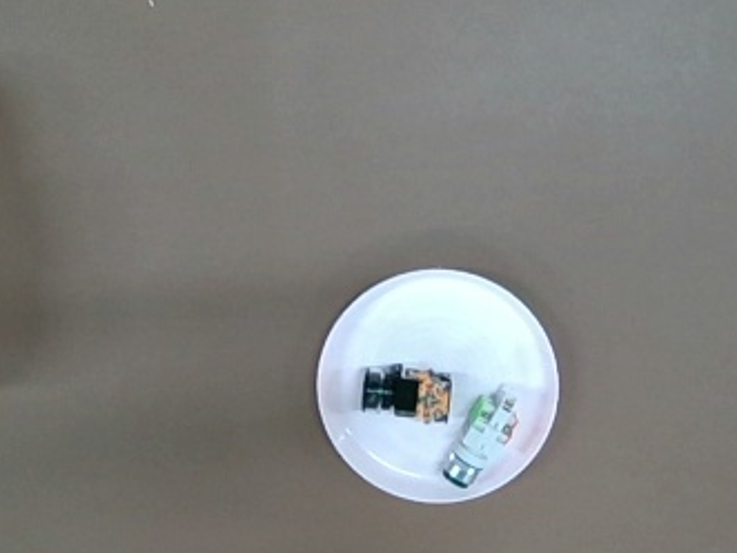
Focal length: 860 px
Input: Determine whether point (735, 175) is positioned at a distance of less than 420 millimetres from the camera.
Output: Nope
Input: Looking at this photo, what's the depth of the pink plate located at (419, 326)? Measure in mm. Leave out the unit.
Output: 660
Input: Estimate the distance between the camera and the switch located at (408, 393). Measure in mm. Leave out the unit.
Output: 645
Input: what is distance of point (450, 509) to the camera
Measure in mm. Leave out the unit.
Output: 686
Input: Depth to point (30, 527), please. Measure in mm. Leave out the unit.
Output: 723
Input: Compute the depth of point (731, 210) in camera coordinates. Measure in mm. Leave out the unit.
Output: 630
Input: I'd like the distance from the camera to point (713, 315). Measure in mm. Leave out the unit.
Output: 643
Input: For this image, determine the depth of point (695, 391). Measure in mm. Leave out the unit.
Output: 653
